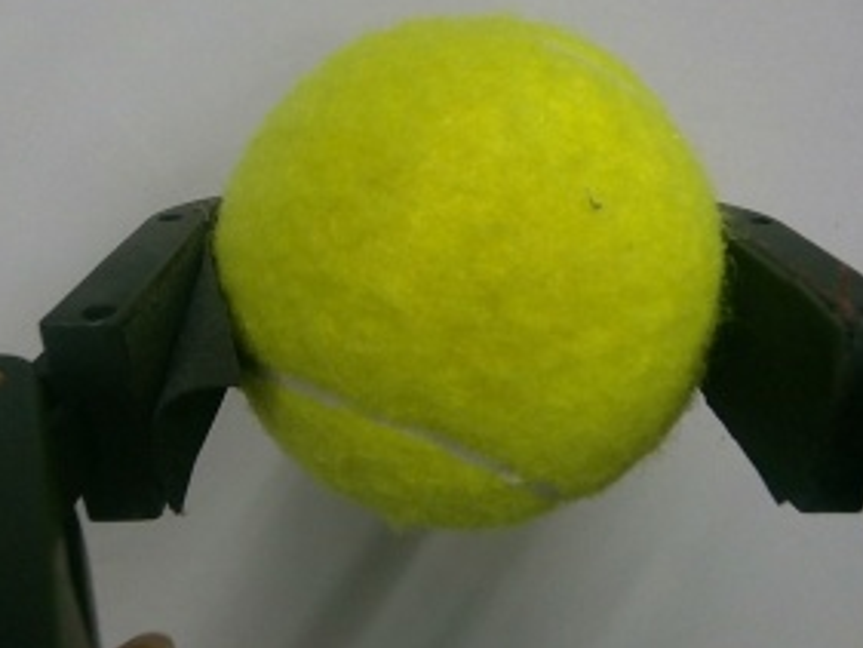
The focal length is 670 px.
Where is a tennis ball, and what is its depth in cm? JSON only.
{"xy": [471, 225], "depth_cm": 7.0}
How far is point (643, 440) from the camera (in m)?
0.08
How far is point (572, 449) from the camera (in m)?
0.07
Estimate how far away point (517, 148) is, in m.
0.07
